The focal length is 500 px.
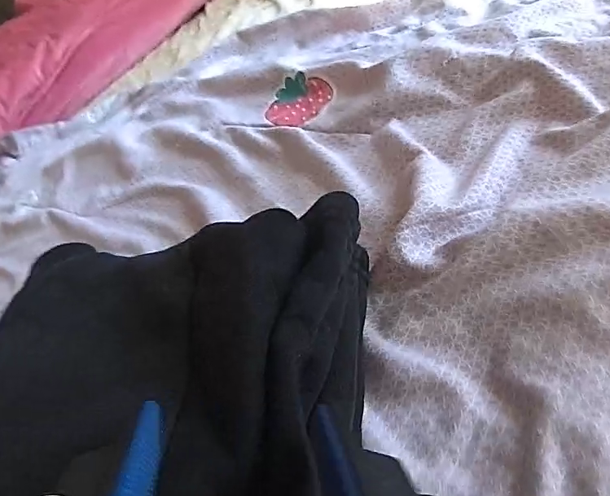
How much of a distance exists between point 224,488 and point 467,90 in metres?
0.257

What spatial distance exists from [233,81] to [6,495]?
371 millimetres

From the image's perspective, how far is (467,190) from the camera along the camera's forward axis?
222 millimetres

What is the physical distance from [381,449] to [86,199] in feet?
1.134

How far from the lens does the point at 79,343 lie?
0.192 meters

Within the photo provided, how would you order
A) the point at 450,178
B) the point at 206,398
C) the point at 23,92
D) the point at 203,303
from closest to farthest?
the point at 206,398 → the point at 203,303 → the point at 450,178 → the point at 23,92

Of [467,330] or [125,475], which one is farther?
[467,330]

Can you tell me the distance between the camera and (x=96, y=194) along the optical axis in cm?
40.5

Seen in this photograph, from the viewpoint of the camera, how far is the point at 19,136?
682 mm

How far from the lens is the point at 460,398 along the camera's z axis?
164mm

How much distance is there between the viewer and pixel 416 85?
0.295 metres

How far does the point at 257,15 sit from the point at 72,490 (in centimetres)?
71.3

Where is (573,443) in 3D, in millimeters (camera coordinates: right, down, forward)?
(86, 58, 131)

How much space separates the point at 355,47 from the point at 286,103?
0.265ft

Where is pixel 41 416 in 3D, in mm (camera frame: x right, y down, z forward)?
(-98, 63, 161)

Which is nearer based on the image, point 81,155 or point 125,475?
point 125,475

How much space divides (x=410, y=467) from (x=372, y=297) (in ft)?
0.251

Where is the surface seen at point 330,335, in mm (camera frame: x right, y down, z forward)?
(8, 28, 159)

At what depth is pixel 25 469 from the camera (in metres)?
0.143

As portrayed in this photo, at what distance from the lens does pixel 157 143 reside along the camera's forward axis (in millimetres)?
408

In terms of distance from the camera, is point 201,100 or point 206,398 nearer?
point 206,398

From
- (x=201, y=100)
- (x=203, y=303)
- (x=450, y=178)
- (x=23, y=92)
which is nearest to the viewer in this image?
(x=203, y=303)

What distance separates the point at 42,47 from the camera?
785 mm
